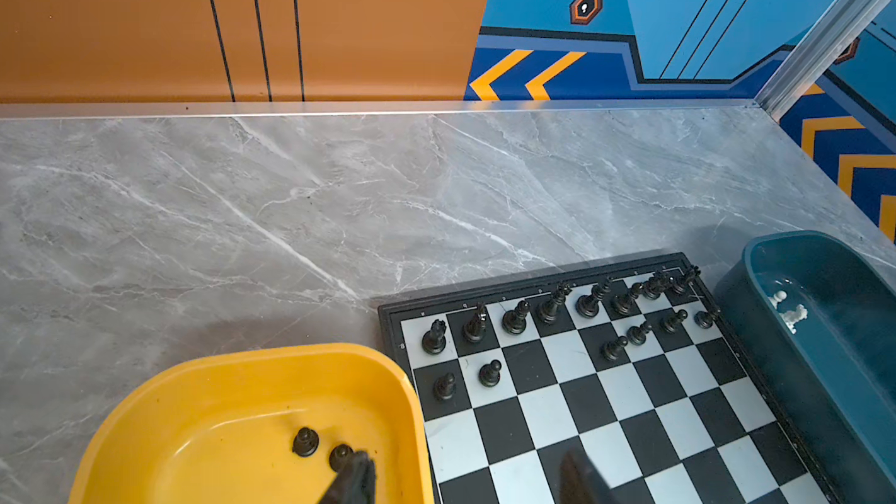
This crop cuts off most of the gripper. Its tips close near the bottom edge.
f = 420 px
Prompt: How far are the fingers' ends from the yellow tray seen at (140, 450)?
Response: The yellow tray seen at (140, 450) lies roughly 234 mm from the fingertips.

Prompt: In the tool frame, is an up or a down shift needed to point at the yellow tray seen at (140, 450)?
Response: In the gripper's own frame, pointing straight at the yellow tray seen at (140, 450) requires the gripper to move down.

